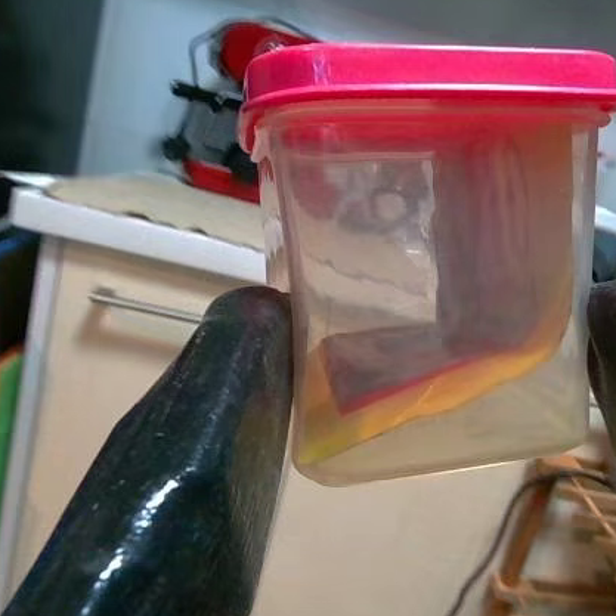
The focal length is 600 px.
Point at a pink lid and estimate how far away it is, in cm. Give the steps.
Position in the image: (432, 70)
Edge pixels: (244, 89), (615, 68)
Span in the image = sqrt((615 - 244)^2 + (89 - 68)^2) = 372 px
True span ≈ 5.7 cm
Depth = focal length * true span / span in the image = 600 * 5.7 / 372 = 9.2 cm
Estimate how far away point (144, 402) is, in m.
0.07
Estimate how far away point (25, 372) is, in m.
0.65
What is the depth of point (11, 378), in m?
0.66
